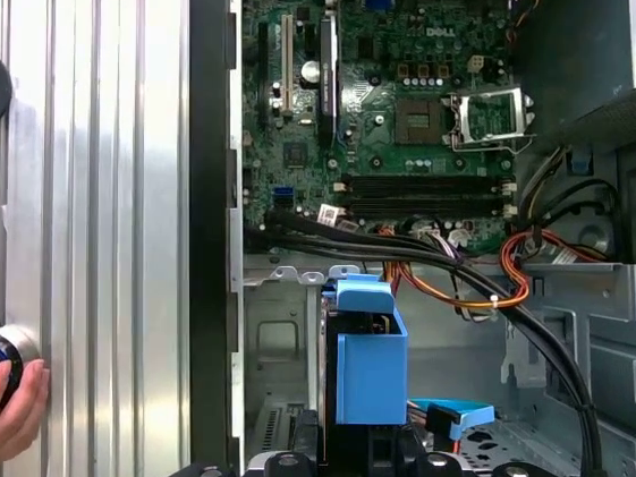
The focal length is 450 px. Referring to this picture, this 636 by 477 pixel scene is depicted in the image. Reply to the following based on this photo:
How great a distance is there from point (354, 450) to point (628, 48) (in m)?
0.29

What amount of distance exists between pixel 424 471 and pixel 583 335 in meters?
0.25

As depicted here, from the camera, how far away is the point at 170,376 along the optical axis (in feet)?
1.29

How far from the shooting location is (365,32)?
1.331ft

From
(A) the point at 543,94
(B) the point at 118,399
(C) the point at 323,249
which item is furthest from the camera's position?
(B) the point at 118,399

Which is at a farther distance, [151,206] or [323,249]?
[151,206]

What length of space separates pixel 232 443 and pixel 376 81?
1.035 ft

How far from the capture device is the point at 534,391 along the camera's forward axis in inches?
14.35

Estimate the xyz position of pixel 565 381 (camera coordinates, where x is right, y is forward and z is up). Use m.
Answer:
(0.159, 0.279, -0.092)

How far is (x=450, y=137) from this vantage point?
0.40 metres

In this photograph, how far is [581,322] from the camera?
0.30 m

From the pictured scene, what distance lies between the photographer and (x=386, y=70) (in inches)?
15.86

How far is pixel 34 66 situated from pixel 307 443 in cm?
44.0

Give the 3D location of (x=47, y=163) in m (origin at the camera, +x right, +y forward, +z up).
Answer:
(-0.243, 0.406, 0.067)

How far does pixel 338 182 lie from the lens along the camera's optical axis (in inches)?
15.45

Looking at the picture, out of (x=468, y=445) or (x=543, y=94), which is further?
(x=543, y=94)

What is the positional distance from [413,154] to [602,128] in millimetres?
148

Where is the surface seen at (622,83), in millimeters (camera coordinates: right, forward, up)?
(188, 271, 96)

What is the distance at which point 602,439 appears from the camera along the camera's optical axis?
27.5cm

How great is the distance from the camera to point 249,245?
14.81 inches

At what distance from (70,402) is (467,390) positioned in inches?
14.01

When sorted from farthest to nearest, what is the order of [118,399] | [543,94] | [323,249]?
1. [118,399]
2. [543,94]
3. [323,249]
